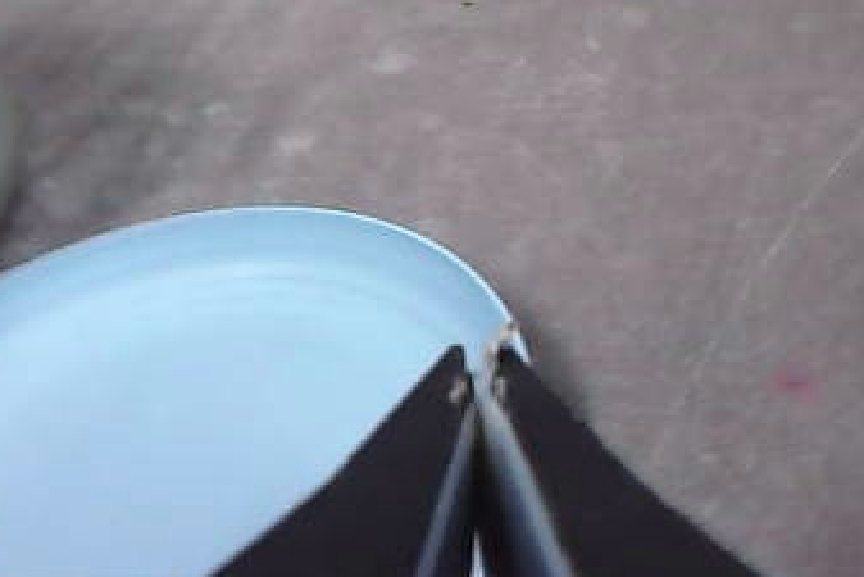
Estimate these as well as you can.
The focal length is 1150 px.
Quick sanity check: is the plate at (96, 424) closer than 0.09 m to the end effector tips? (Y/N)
N
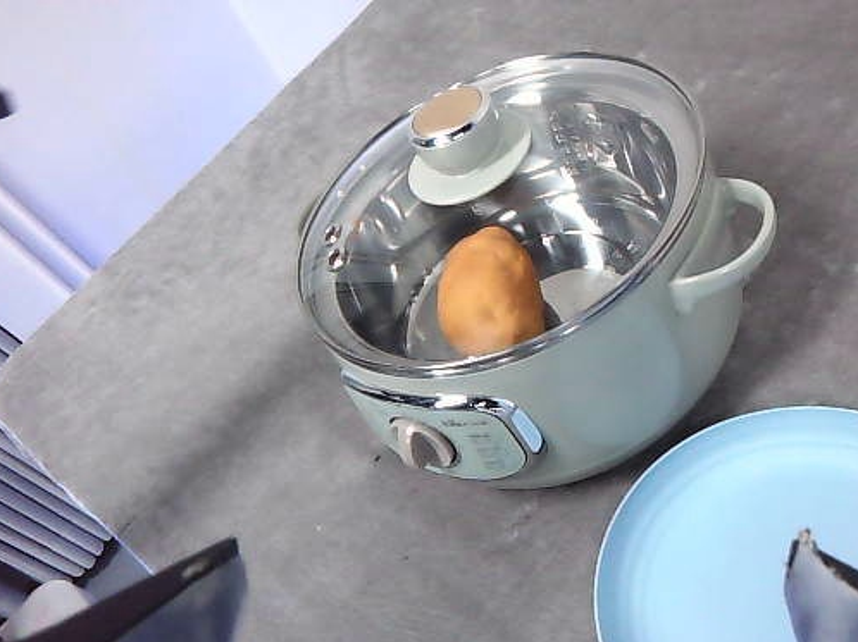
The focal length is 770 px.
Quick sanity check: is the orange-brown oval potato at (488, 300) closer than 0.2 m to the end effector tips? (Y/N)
N
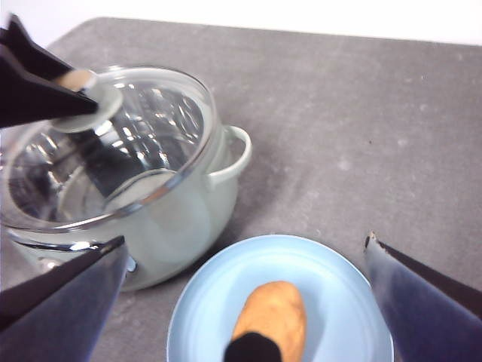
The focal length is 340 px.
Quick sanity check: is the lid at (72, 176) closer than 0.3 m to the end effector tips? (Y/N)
N
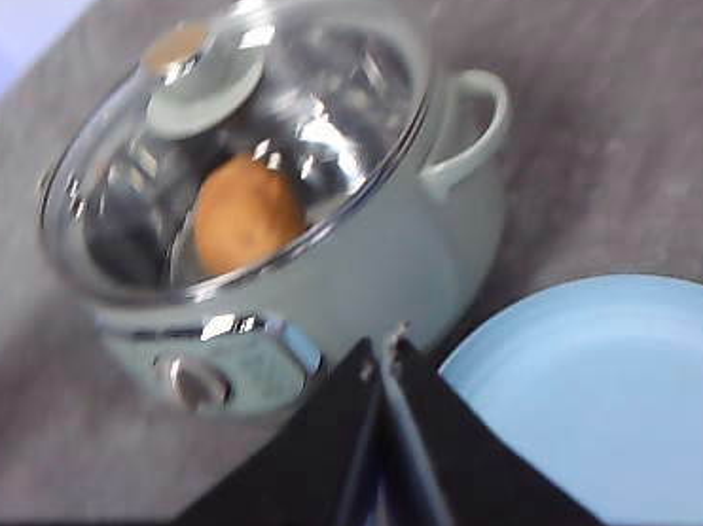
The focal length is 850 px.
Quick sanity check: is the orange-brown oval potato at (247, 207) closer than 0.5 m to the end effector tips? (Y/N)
Y
